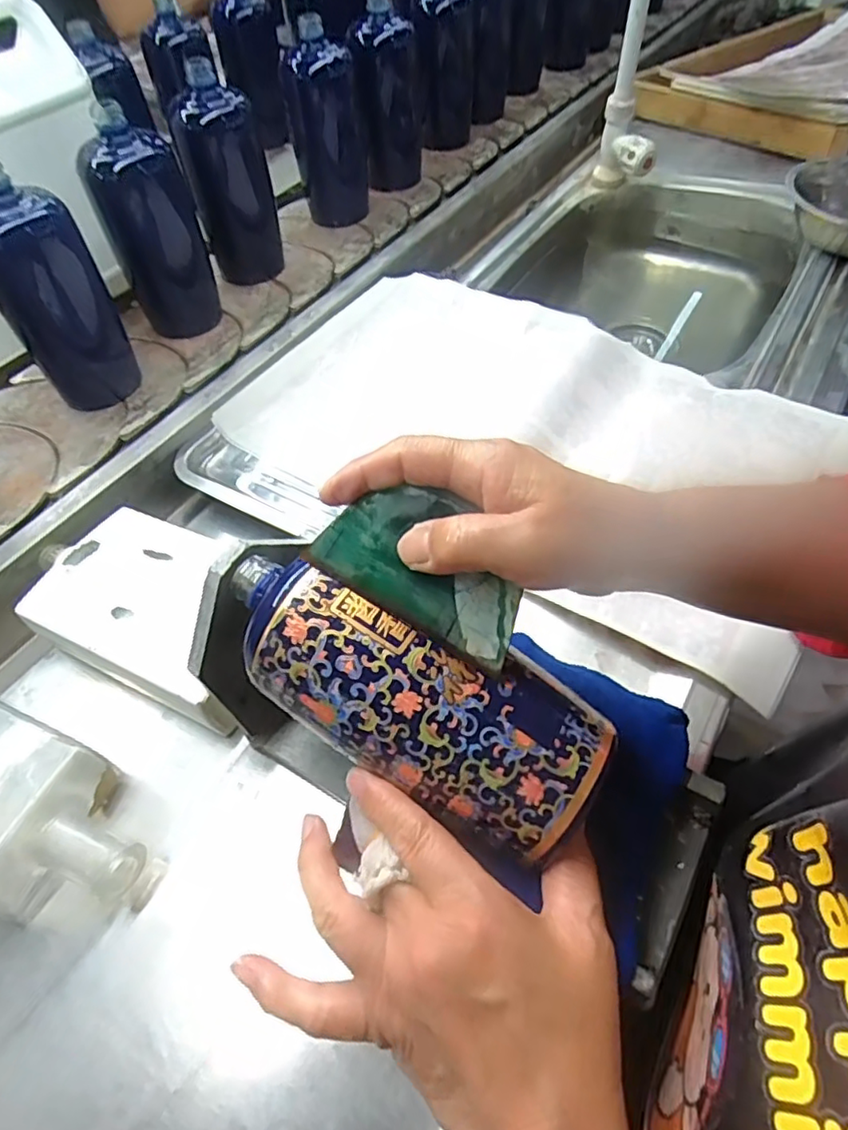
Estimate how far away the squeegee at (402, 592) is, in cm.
25.8
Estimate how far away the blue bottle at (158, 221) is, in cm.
58.4
